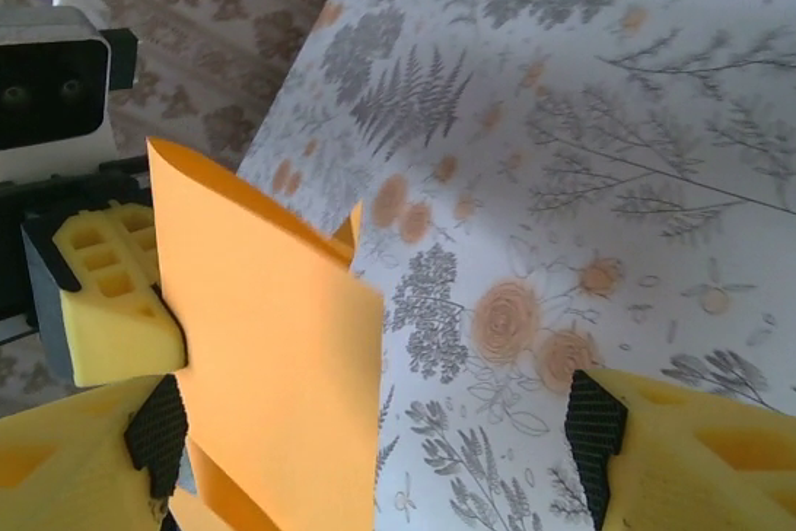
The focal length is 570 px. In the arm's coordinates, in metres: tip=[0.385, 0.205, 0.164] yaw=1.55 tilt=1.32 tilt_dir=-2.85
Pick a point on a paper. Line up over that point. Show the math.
Paper: pixel (279, 343)
Where the gripper would land: (775, 520)
Offset right in the image: about -0.036 m
Offset up in the image: about 0.024 m
Image right, in the arm's axes = (cos(yaw), sin(yaw)) = (cos(1.55), sin(1.55)) = (0.021, 1.000)
Image up, in the arm's axes = (-sin(yaw), cos(yaw)) = (-1.000, 0.021)
Move = offset right * image right + offset up * image up = -0.036 * (0.021, 1.000) + 0.024 * (-1.000, 0.021) = (-0.025, -0.035) m
Target = tip + move = (0.385, 0.205) + (-0.025, -0.035) = (0.360, 0.170) m
Distance to move = sqrt((-0.025)^2 + (-0.035)^2) = 0.043 m
Lined up to begin with (within 0.02 m)? 0.043 >= 0.02, so no
